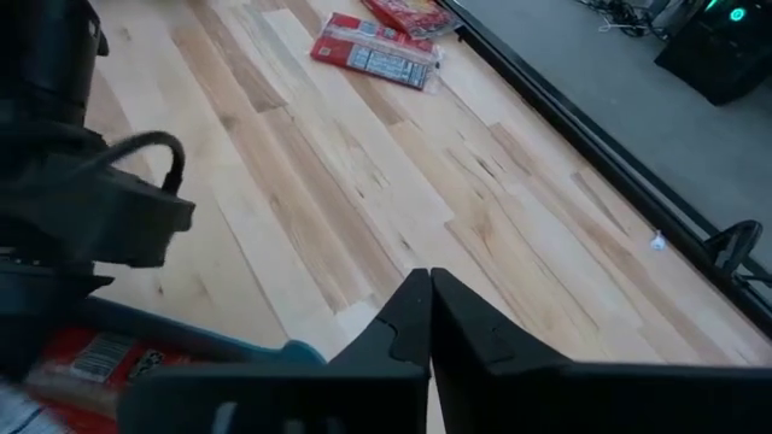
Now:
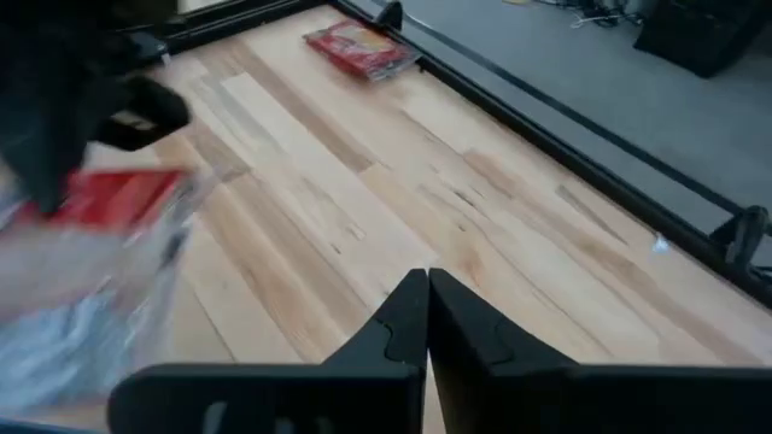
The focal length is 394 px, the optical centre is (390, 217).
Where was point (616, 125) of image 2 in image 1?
[622, 136]
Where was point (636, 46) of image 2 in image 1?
[656, 61]
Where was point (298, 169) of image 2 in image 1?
[331, 112]
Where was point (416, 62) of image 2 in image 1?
[456, 30]
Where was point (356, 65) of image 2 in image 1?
[399, 22]
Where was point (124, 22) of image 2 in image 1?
moved
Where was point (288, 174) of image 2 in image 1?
[321, 115]
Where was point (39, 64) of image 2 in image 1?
moved
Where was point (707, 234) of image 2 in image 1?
[703, 239]
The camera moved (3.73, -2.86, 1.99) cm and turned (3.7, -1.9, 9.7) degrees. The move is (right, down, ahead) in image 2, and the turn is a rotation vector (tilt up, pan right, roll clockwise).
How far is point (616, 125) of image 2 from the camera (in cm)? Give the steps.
Same point in image 1: (622, 136)
Lens distortion: small
With the camera's turn undone = (622, 136) rotated by (-3.7, 1.9, -9.7) degrees = (621, 122)
Shift in x = 621 − 616 = 5 px, too small to triangulate
Depth by eye ≈ 208.2 cm
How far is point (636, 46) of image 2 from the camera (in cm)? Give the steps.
Same point in image 1: (656, 61)
Lens distortion: small
With the camera's turn undone = (656, 61) rotated by (-3.7, 1.9, -9.7) degrees = (640, 44)
Shift in x = 640 − 636 = 4 px, too small to triangulate
Depth by eye ≈ 259.1 cm
